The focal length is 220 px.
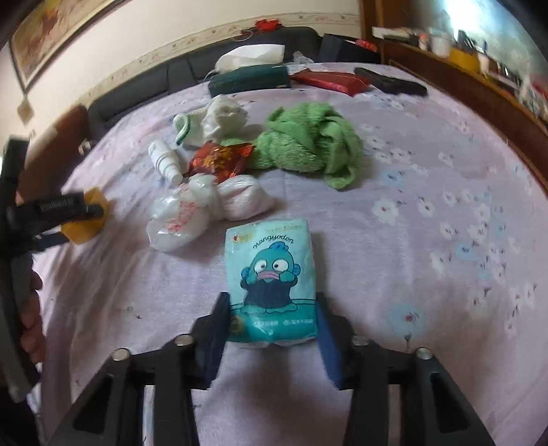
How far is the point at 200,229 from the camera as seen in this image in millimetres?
151

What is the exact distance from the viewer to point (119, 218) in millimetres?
199

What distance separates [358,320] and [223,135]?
0.725 feet

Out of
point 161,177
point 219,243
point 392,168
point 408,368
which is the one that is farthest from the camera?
point 161,177

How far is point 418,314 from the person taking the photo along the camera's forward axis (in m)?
0.102

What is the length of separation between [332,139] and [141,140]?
0.342 m

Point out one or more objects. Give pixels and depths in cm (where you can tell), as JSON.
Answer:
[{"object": "red snack wrapper", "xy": [221, 159], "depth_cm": 18.3}, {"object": "wooden sideboard", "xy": [488, 86]}, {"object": "crumpled clear plastic bag", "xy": [203, 212]}, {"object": "tub", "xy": [88, 219], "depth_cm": 17.9}, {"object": "dark green tissue box", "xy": [249, 80], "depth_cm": 32.3}, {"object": "red pouch", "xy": [332, 80], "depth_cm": 33.3}]

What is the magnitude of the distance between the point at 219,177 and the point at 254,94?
0.217 m

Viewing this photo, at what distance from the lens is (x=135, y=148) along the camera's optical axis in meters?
0.312

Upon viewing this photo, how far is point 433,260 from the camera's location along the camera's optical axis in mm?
121

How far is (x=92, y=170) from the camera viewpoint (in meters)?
0.317

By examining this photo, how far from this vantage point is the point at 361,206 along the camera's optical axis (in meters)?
0.159

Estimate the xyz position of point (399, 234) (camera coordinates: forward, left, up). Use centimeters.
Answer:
(13.8, -8.9, -0.6)

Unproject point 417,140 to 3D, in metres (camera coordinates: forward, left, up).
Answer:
(0.210, -0.170, 0.102)

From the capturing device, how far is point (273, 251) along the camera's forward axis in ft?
0.381

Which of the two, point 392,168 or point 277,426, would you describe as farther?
point 392,168

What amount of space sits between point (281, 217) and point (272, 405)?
12.5cm

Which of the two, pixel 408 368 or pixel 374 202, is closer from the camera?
pixel 408 368
